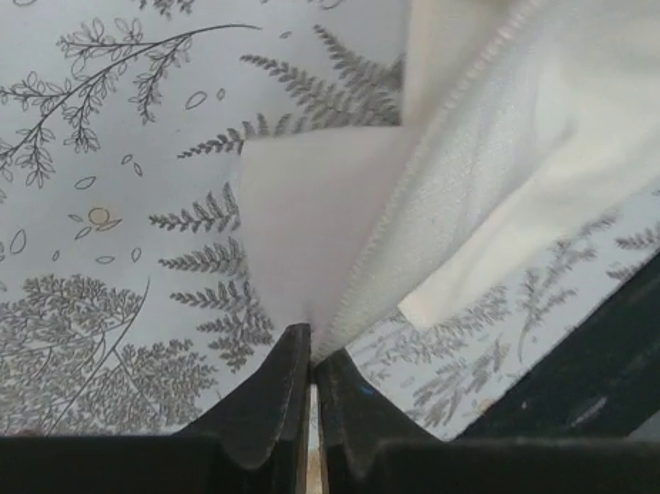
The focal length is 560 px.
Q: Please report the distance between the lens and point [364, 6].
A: 202 millimetres
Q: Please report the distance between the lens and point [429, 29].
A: 194 millimetres
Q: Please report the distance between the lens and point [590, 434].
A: 372 millimetres
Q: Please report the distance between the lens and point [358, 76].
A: 213 millimetres
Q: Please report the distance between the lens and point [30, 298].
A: 222 millimetres
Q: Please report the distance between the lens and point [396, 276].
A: 142 millimetres
